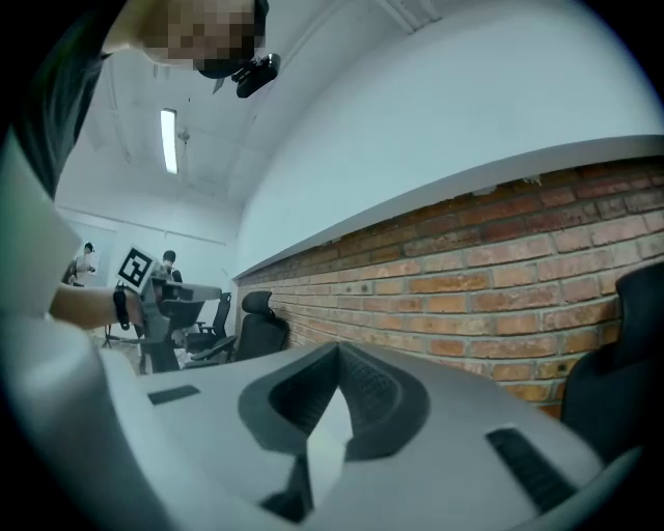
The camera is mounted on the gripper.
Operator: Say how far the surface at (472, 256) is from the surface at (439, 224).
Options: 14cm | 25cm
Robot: 14cm
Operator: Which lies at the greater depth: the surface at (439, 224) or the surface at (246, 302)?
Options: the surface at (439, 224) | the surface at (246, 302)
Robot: the surface at (246, 302)
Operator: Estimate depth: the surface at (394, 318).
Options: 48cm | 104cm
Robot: 48cm
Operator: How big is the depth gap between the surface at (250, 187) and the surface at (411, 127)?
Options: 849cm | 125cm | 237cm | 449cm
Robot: 237cm
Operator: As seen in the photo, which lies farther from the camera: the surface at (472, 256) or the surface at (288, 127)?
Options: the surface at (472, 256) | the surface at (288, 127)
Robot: the surface at (288, 127)
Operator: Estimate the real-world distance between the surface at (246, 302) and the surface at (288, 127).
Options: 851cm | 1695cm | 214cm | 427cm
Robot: 214cm
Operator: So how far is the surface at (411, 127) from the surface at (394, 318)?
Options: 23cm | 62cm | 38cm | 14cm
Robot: 62cm
